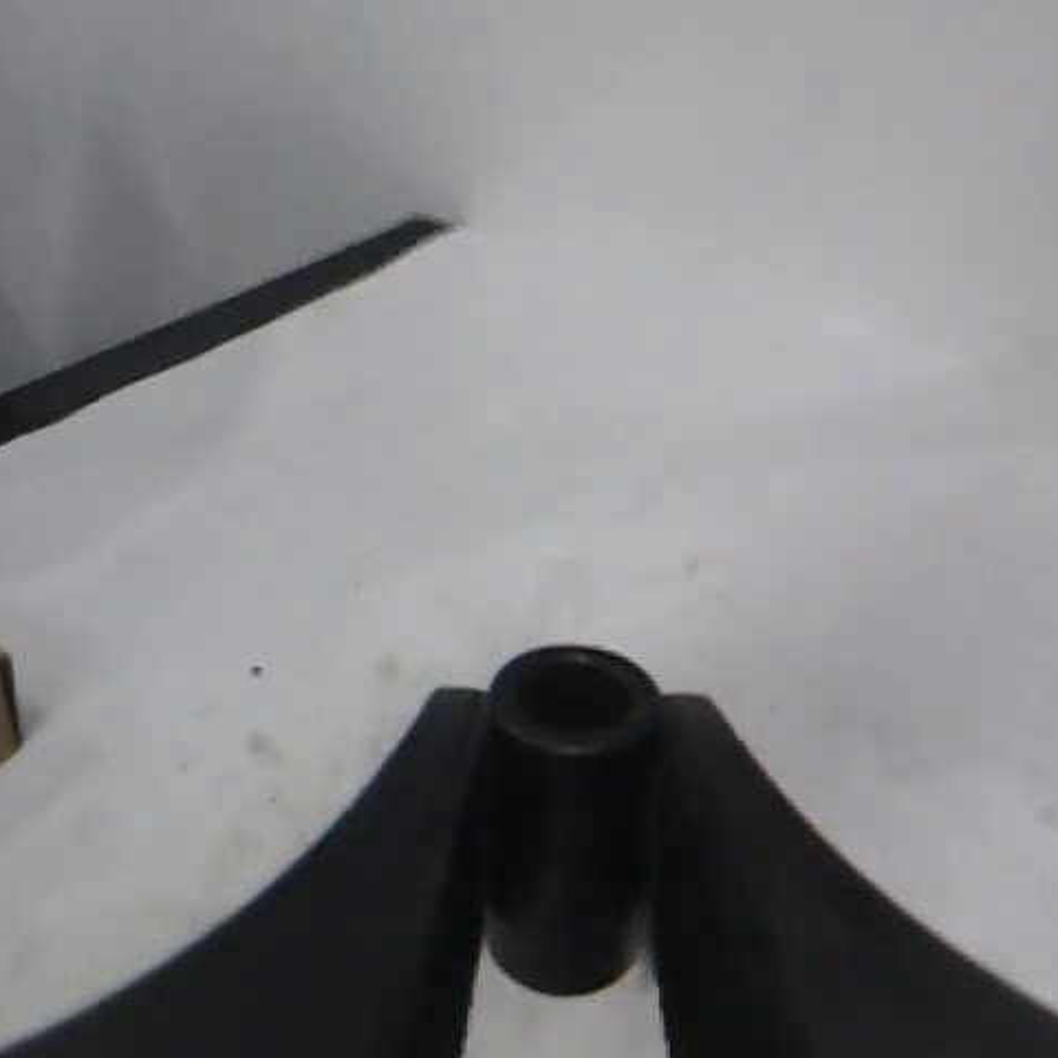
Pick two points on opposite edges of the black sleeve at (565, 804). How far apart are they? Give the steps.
Actual size: about 3.6 cm
Edges: (547, 995), (581, 646)
Apparent size = sqrt((581 - 547)^2 + (995 - 646)^2) = 351 px
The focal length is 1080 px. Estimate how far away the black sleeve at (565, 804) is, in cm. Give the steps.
Depth = focal length * actual size / apparent size = 1080 * 3.6 / 351 = 11.1 cm
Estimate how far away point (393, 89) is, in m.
0.86
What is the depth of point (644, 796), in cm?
10.5
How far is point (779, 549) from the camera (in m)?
0.50
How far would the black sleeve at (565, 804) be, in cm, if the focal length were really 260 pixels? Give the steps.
Depth = focal length * actual size / apparent size = 260 * 3.6 / 351 = 2.7 cm
